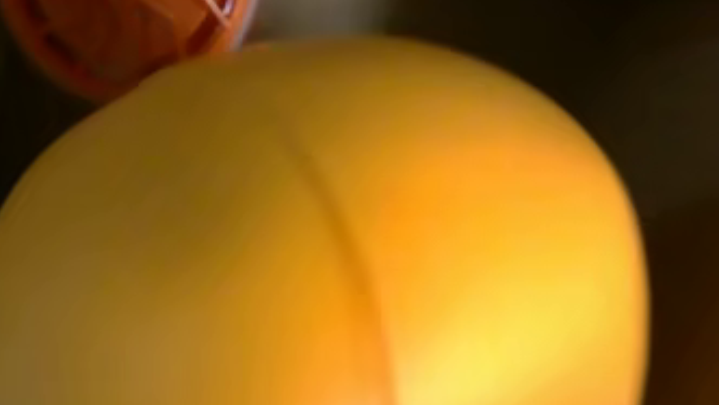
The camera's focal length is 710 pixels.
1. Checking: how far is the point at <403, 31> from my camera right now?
The camera is 157 millimetres from the point at <403, 31>.
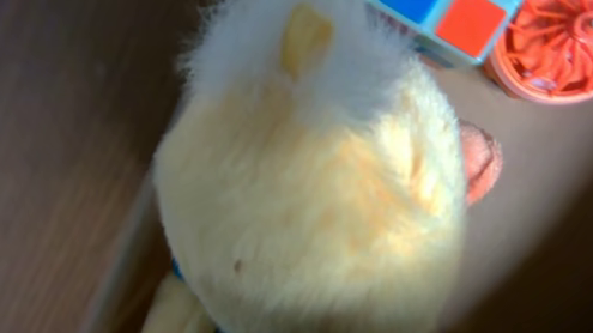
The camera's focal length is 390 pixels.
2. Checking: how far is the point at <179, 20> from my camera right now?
The camera is 184 millimetres from the point at <179, 20>.
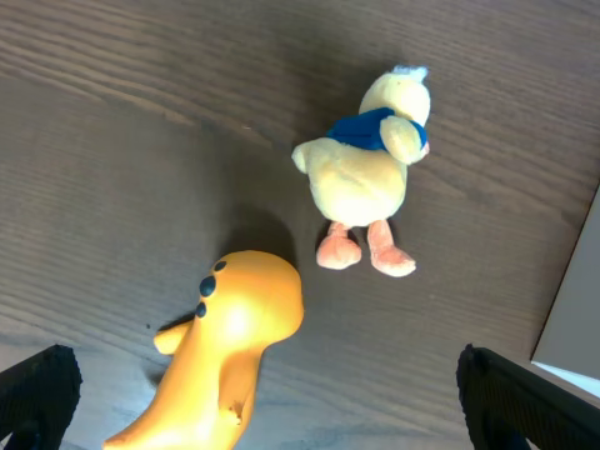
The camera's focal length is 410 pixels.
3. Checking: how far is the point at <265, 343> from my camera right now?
The camera is 247 millimetres from the point at <265, 343>.
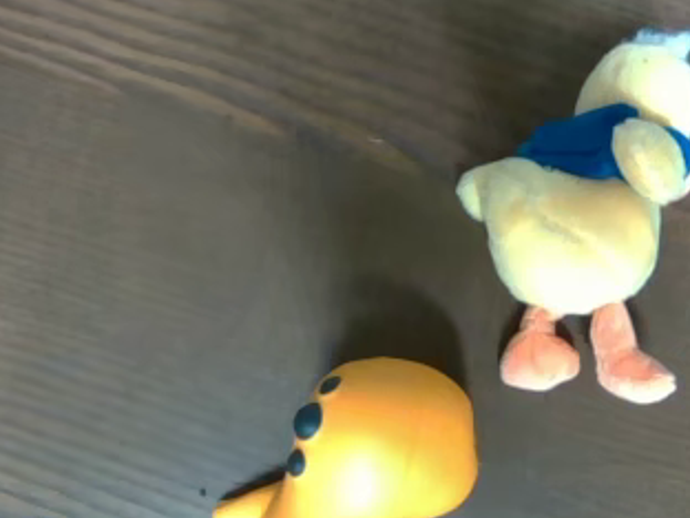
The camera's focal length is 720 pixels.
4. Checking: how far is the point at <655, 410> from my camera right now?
The camera is 297 millimetres from the point at <655, 410>.
